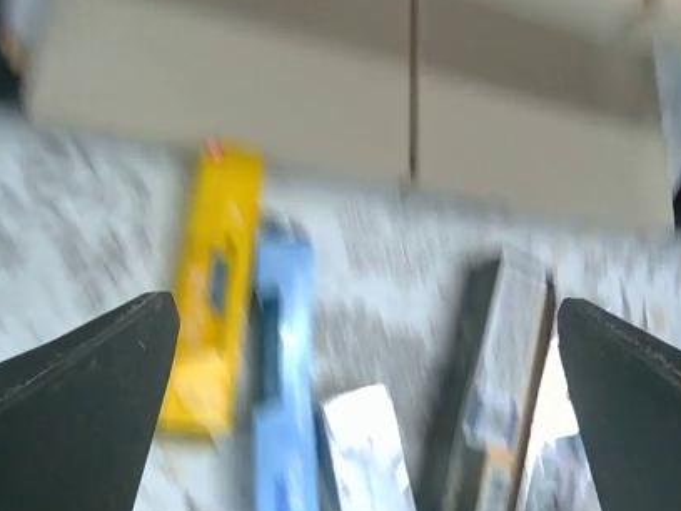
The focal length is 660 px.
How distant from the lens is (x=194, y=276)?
14.38 inches

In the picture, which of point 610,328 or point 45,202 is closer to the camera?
point 610,328

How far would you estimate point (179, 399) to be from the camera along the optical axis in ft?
1.11

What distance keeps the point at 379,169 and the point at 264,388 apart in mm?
156

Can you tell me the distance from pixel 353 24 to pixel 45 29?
190 millimetres

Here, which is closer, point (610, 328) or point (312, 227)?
point (610, 328)

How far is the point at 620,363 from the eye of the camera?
0.11 m

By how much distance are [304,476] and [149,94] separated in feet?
0.75

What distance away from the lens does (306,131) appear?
407 mm

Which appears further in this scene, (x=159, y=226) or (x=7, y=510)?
(x=159, y=226)

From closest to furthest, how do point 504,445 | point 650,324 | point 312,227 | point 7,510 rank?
point 7,510
point 504,445
point 312,227
point 650,324

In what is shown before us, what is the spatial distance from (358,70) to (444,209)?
114 millimetres

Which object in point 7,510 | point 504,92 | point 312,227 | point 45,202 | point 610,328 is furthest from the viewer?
point 504,92

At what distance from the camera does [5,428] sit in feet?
0.28

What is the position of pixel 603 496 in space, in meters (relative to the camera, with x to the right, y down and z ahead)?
(0.050, 0.045, 0.122)

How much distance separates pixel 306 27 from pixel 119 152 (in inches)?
5.66

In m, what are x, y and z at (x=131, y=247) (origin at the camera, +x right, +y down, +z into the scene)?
(-0.119, -0.005, 0.380)

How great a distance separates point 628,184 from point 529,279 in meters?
0.14

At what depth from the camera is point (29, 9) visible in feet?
1.27

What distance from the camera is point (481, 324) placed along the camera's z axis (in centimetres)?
41.2

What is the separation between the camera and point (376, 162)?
1.379 ft

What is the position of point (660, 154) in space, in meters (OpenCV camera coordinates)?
(0.261, -0.082, 0.518)

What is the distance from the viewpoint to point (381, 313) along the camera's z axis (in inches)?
16.83
